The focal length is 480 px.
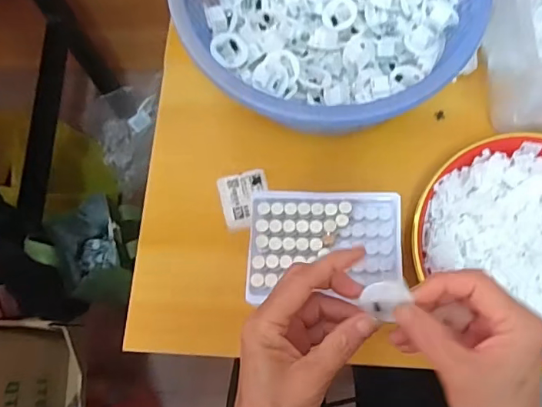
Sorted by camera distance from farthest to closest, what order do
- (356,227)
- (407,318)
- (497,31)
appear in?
(497,31) > (356,227) > (407,318)

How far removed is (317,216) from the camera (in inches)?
16.10

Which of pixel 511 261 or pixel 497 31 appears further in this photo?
pixel 497 31

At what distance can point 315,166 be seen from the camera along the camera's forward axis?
1.867ft

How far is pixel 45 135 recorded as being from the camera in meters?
0.755

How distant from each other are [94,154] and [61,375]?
0.498m

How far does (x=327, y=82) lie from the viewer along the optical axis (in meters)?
0.451

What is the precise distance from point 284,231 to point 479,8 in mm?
255

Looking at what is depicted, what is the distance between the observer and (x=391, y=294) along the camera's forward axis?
282mm

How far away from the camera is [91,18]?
981 mm

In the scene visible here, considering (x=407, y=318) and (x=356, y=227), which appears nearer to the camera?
(x=407, y=318)

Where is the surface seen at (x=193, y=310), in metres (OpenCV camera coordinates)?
(-0.077, 0.112, 0.498)

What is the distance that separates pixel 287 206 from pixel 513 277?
211mm

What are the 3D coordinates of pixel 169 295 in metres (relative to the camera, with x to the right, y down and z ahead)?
(-0.098, 0.094, 0.487)

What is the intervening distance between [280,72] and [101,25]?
0.675 meters

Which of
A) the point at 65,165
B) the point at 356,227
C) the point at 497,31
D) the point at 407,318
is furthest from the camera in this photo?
the point at 65,165

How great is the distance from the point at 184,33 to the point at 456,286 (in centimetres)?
30.5

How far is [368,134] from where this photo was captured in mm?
541

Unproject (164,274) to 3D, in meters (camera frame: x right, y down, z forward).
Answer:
(-0.102, 0.073, 0.490)

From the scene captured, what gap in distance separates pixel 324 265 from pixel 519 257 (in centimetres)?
23.1

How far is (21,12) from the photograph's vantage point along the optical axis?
44.00 inches

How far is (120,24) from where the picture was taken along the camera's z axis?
0.985 meters
